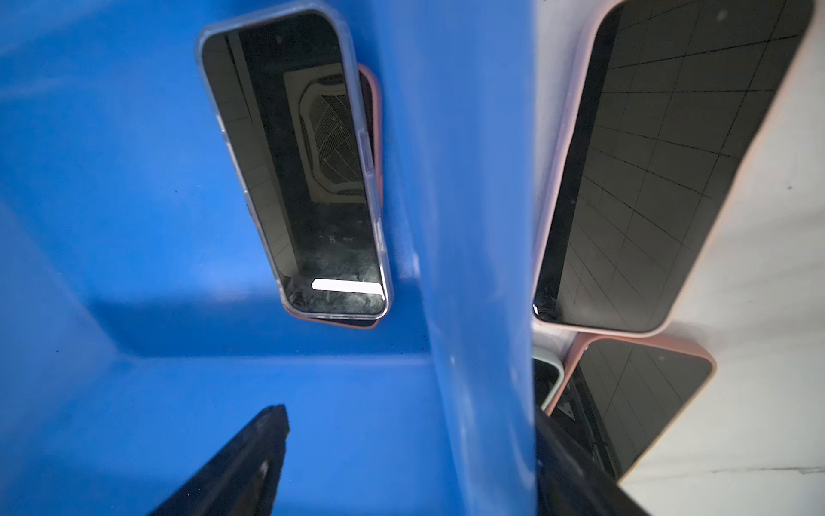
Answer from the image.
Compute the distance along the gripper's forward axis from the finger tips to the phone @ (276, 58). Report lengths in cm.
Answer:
8.5
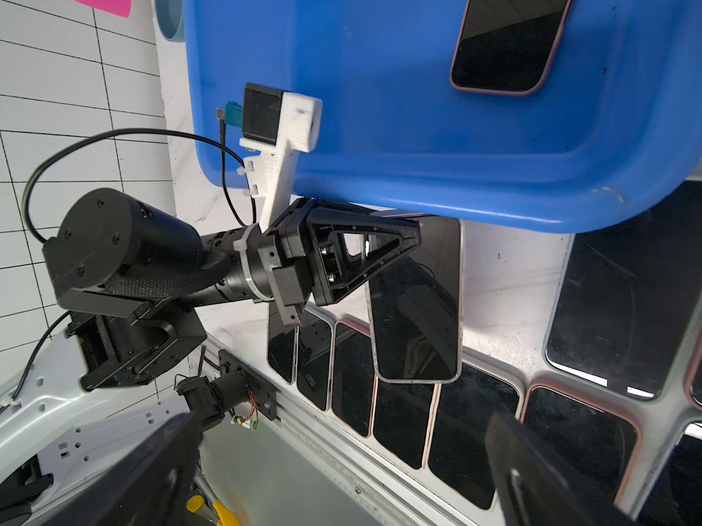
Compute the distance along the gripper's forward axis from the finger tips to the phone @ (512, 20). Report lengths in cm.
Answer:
21.4
